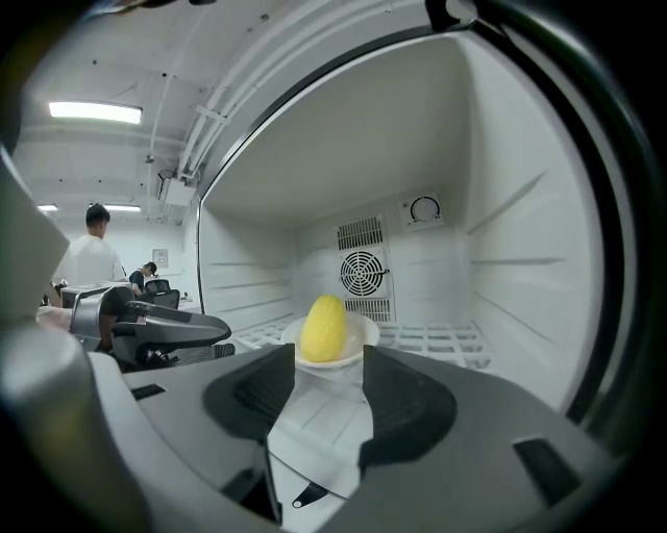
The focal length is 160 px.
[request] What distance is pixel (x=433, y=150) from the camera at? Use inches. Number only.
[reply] 5.3
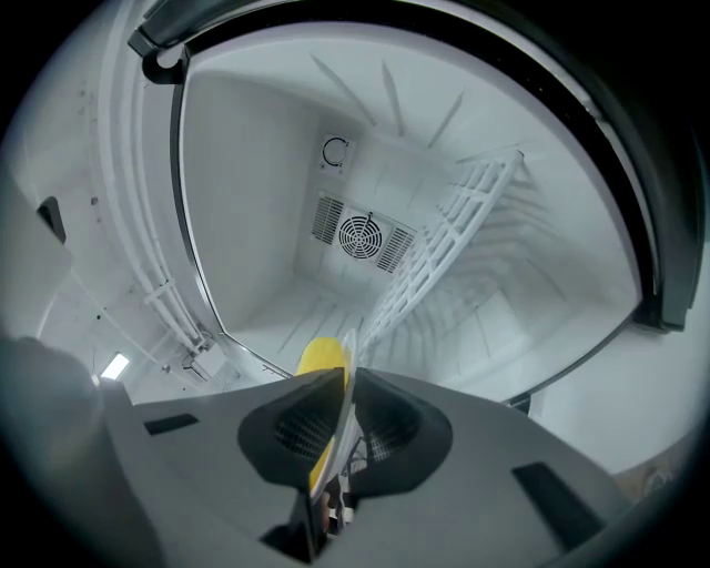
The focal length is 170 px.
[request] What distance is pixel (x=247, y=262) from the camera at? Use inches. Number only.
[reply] 9.5
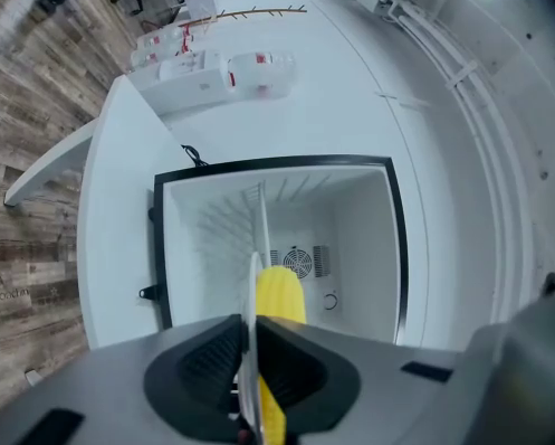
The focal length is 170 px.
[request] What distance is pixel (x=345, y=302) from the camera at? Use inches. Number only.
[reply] 17.5
